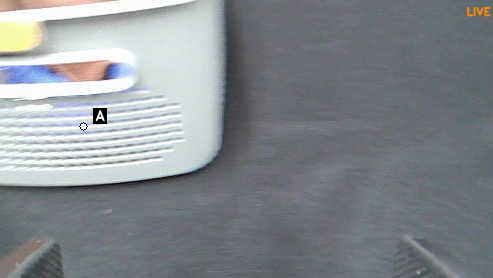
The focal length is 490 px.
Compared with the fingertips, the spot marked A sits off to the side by 4.2 inches to the left.
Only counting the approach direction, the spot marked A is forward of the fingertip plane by 10.0 inches.
